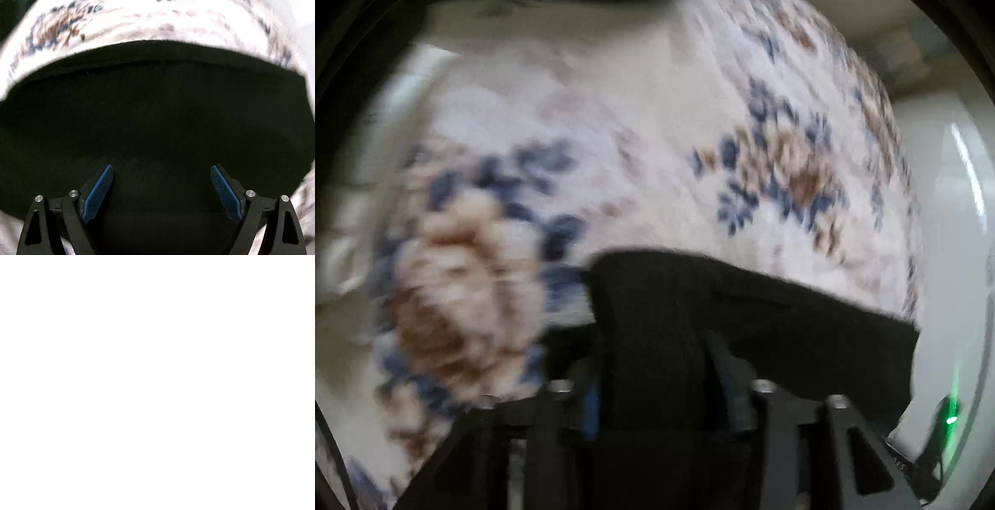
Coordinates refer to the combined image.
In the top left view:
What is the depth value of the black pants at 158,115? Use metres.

I'd say 0.142 metres.

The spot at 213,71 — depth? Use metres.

Depth: 0.155 metres.

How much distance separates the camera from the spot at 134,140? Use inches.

Its depth is about 5.4 inches.

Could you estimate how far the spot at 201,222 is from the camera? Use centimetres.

Looks like 11.1 centimetres.

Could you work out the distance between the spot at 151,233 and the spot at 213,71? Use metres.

I get 0.203 metres.

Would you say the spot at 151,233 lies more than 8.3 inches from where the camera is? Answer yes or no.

no

